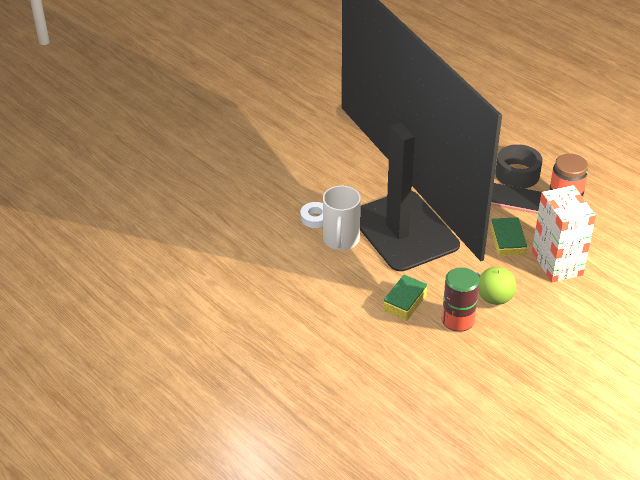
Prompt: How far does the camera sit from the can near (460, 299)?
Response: Looks like 2.18 m.

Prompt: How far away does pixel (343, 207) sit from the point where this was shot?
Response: Approximately 2.44 m.

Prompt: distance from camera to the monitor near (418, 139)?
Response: I'd say 2.25 m.

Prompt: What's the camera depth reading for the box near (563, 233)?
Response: It's 2.25 m away.

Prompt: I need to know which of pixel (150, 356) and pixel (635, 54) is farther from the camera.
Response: I think pixel (635, 54).

